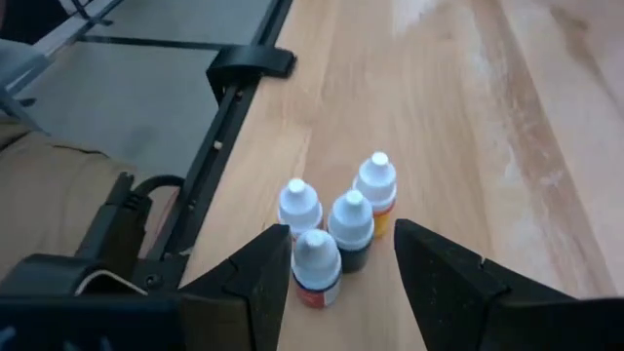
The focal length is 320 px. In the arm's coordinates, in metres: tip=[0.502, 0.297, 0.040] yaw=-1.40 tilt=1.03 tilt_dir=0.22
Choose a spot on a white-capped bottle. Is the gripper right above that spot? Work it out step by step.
White-capped bottle: pixel (299, 211)
Spot straight below the gripper: (344, 236)
Error right in the picture ≈ -0.015 m
Error up in the picture ≈ 0.007 m
Picture right, in the arm's axes = (cos(yaw), sin(yaw)) = (cos(-1.40), sin(-1.40)) = (0.170, -0.985)
Picture up, in the arm's axes = (-sin(yaw), cos(yaw)) = (0.985, 0.170)
Move = error right · picture right + error up · picture up = -0.015 · (0.170, -0.985) + 0.007 · (0.985, 0.170) = (0.004, 0.016) m
New position = tip + move = (0.502, 0.297) + (0.004, 0.016) = (0.506, 0.313) m
Distance to move = √(0.004² + 0.016²) = 0.016 m
Lined up (within 0.02 m)? 0.016 < 0.02, so yes
